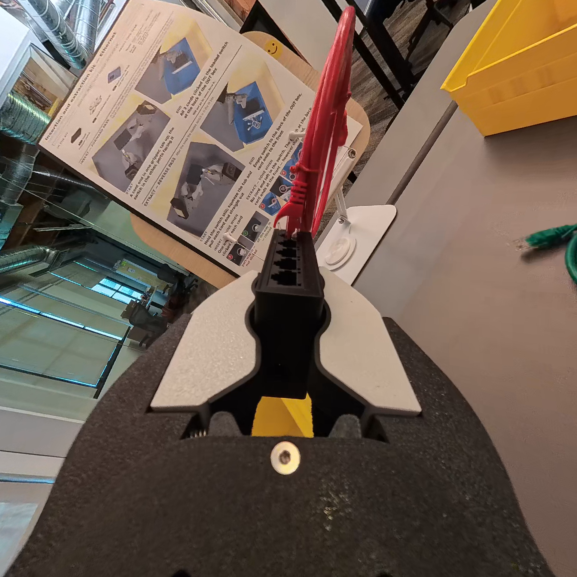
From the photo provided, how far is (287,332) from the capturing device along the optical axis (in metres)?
0.089

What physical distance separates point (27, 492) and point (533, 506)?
138.41 inches

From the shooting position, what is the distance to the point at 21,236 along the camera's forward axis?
4.247 m

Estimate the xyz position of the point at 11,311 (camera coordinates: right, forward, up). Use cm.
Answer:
(-444.3, 388.0, -36.8)

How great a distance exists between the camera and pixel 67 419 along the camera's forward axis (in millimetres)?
2385

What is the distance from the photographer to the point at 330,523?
41 mm

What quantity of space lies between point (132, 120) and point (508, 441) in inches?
22.12

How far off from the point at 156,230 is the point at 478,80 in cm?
44.9

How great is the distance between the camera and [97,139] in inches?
13.94

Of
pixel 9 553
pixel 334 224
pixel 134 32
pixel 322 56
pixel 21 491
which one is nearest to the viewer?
pixel 134 32

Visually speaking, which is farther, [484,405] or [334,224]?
[334,224]

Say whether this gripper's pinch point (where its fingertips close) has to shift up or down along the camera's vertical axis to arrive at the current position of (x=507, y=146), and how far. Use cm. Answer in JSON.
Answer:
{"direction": "up", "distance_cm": 18.0}

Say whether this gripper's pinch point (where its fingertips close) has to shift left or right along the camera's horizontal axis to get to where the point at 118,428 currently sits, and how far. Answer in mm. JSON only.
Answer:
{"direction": "left", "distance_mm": 39}

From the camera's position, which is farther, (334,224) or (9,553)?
(9,553)

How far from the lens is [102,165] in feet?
1.140

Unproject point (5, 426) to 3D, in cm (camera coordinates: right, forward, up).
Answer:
(-253.7, 217.3, -124.0)

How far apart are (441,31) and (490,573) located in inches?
131.21

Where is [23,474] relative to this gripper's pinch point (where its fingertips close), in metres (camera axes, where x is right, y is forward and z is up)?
(-2.355, 2.007, -1.665)

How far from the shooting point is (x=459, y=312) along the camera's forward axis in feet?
0.880

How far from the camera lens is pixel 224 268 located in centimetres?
35.9

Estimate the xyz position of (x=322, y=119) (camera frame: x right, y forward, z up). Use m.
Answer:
(0.016, 0.112, 0.079)

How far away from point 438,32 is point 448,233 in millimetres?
3045

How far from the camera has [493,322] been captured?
0.240m

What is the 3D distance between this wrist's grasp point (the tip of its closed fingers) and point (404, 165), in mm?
462

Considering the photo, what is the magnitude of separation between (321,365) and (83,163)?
46.6cm

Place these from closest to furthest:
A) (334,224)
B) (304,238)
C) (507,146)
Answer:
(304,238) → (507,146) → (334,224)

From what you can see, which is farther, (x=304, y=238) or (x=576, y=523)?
(x=576, y=523)
